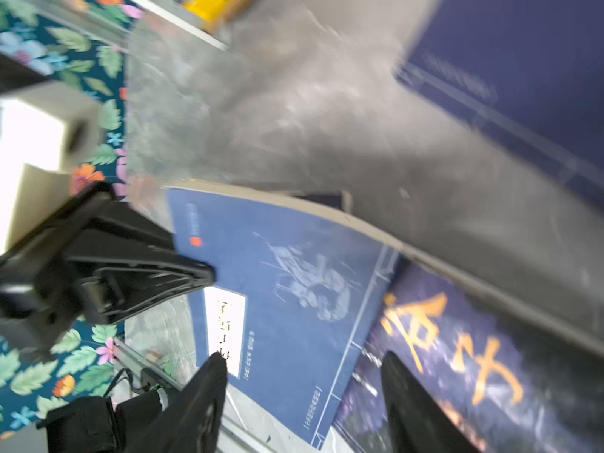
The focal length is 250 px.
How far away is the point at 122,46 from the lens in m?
0.68

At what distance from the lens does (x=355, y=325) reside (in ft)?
0.51

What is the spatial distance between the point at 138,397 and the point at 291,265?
1.408 feet

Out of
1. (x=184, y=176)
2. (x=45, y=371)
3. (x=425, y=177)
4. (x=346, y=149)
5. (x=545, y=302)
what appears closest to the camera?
(x=545, y=302)

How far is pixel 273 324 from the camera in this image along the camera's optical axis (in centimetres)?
18.4

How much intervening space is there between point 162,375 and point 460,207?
52.9cm

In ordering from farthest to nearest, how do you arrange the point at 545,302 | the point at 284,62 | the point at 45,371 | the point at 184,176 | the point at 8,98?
the point at 45,371 > the point at 184,176 > the point at 284,62 > the point at 545,302 > the point at 8,98

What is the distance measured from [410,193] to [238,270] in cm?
13.2

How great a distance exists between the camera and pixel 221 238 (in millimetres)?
159

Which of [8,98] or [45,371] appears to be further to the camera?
[45,371]

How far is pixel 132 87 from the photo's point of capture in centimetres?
60.0

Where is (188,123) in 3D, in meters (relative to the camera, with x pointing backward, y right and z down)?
(-0.411, -0.185, -0.159)

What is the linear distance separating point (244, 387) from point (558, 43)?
300mm

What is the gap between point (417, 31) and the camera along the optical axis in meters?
0.18

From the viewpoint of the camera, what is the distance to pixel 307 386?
0.635ft

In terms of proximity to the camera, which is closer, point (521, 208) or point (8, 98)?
point (8, 98)

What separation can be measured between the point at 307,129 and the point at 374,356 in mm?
191

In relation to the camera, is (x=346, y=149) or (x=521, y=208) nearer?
(x=521, y=208)

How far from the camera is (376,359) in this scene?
6.96 inches

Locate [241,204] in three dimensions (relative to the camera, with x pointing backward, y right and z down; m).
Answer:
(-0.144, -0.034, -0.012)

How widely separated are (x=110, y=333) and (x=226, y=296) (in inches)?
25.87

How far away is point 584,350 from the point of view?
11.6 centimetres

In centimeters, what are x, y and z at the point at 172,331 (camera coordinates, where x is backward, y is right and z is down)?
(-43.9, -22.0, 16.7)
